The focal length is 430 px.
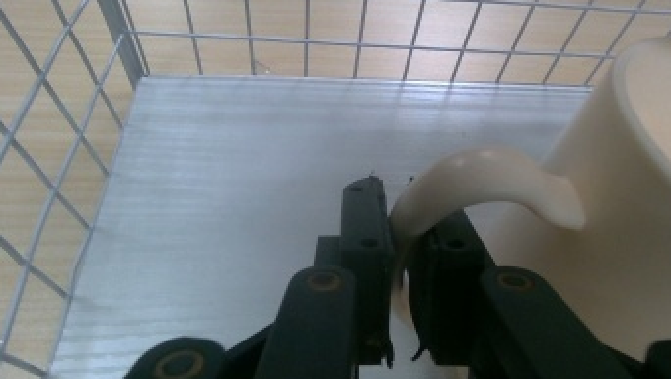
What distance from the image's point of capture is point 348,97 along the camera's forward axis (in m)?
0.206

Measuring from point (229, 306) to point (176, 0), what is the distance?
0.204m

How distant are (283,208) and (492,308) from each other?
11.2 centimetres

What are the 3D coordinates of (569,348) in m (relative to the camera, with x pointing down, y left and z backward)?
(0.021, -0.030, -0.054)

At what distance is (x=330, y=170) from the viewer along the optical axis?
0.180 m

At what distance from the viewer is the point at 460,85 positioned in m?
0.217

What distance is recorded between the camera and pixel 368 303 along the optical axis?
0.079 meters

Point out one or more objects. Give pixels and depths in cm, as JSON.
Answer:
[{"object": "ribbed shelf floor", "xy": [231, 208], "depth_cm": 16.6}]

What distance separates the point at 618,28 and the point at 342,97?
0.724ft

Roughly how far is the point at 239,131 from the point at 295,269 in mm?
70

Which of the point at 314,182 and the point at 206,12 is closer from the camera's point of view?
the point at 314,182

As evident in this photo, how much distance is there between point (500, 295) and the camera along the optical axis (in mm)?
67

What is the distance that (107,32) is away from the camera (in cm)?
24.3

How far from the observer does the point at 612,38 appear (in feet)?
0.916

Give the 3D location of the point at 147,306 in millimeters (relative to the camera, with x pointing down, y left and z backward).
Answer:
(38, 61, -142)

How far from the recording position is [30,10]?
24.8 centimetres

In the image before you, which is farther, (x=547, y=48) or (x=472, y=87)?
(x=547, y=48)

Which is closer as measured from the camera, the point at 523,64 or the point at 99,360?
the point at 99,360
